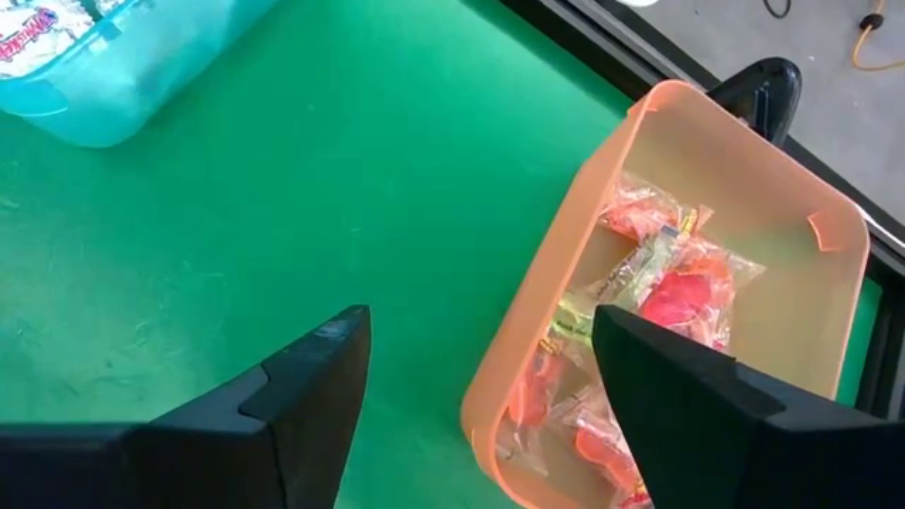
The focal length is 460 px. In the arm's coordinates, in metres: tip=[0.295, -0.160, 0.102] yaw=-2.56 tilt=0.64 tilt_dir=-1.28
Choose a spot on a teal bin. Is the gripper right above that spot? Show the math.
Teal bin: pixel (89, 98)
Going straight down, the gripper lands at: (423, 351)
Offset right in the image ≈ -0.128 m
Offset up in the image ≈ 0.082 m
Image right, in the arm's axes = (cos(yaw), sin(yaw)) = (cos(-2.56), sin(-2.56)) = (-0.836, -0.549)
Image up, in the arm's axes = (-sin(yaw), cos(yaw)) = (0.549, -0.836)
Move = offset right × image right + offset up × image up = -0.128 × (-0.836, -0.549) + 0.082 × (0.549, -0.836) = (0.152, 0.002) m
New position = tip + move = (0.295, -0.160) + (0.152, 0.002) = (0.447, -0.158) m
Distance to move = √(0.152² + 0.002²) = 0.152 m
Lined up (within 0.02 m)? 0.152 ≥ 0.02, so no
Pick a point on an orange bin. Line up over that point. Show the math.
Orange bin: pixel (786, 221)
Going straight down, the gripper lands at: (423, 351)
Offset right in the image ≈ 0.184 m
Offset up in the image ≈ 0.067 m
Image right, in the arm's axes = (cos(yaw), sin(yaw)) = (cos(-2.56), sin(-2.56)) = (-0.836, -0.549)
Image up, in the arm's axes = (-sin(yaw), cos(yaw)) = (0.549, -0.836)
Move = offset right × image right + offset up × image up = 0.184 × (-0.836, -0.549) + 0.067 × (0.549, -0.836) = (-0.117, -0.157) m
New position = tip + move = (0.295, -0.160) + (-0.117, -0.157) = (0.178, -0.317) m
Distance to move = √((-0.117)² + (-0.157)²) = 0.196 m
Lined up before the move (within 0.02 m)? 0.196 ≥ 0.02, so no
